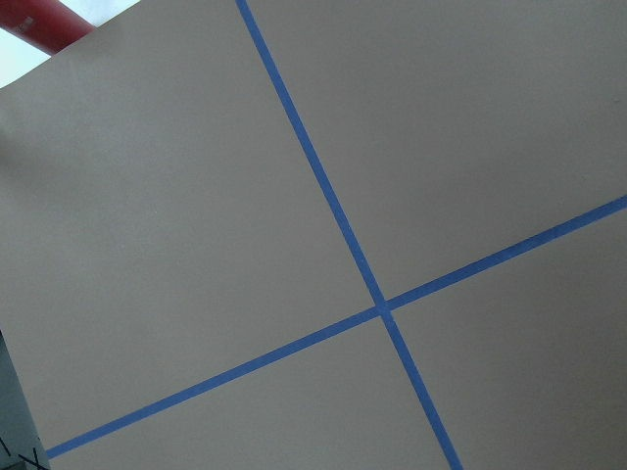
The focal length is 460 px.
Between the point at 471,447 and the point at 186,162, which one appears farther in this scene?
the point at 186,162

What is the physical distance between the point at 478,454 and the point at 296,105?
361 millimetres

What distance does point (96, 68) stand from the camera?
49.1 centimetres

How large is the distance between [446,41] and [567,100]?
0.118m

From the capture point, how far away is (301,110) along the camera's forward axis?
1.453ft

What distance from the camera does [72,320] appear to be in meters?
0.484

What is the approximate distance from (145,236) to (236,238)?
100 mm

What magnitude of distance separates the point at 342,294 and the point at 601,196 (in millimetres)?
238

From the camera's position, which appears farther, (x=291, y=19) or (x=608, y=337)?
(x=291, y=19)

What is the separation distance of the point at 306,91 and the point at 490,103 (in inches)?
6.71

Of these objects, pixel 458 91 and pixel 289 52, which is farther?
pixel 289 52

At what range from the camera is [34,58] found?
545mm

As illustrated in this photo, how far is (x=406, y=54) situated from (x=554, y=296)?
25.4cm

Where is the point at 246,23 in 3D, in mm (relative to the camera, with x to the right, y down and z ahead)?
(-68, -215, 458)

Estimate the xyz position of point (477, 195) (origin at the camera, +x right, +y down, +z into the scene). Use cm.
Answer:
(14.6, -3.8, 40.7)

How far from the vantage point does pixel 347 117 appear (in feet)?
1.422

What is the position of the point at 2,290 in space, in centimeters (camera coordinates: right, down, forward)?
(-34.5, 5.8, 50.3)

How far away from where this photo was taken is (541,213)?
1.298ft

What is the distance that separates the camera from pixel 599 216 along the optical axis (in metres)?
0.386

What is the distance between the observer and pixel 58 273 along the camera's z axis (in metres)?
0.490

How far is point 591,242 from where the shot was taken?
0.387 meters
